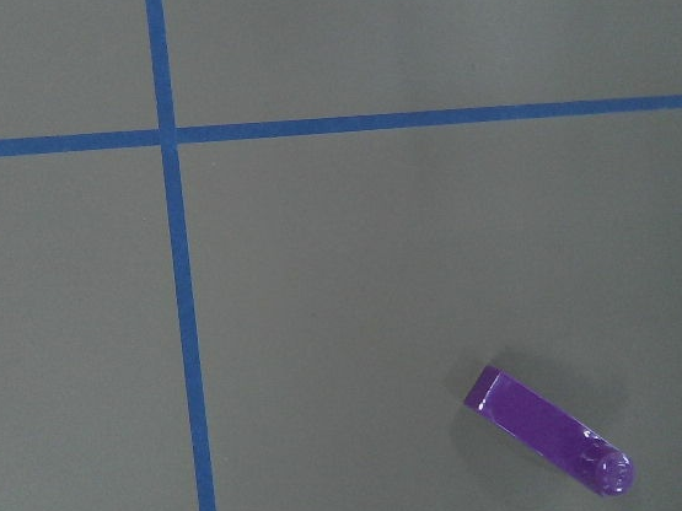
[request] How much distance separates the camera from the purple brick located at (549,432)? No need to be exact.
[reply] 36cm.
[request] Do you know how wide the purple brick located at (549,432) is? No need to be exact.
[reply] 3cm.
